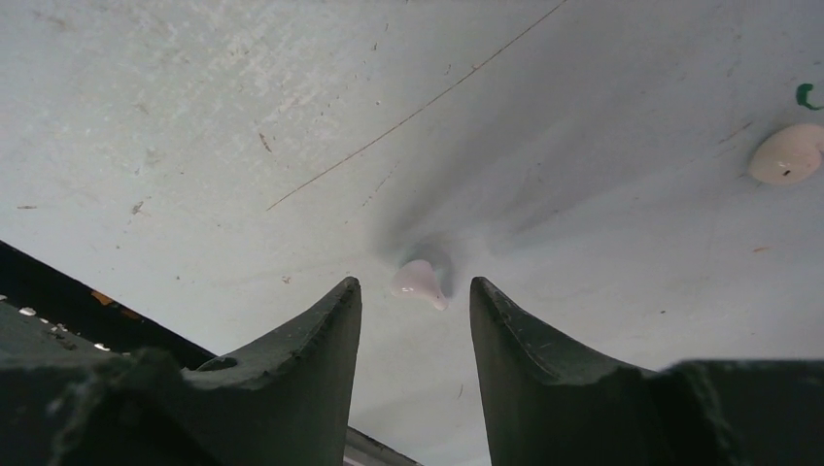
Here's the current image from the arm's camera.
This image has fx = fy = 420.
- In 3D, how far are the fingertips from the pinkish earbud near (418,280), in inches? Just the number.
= 0.3
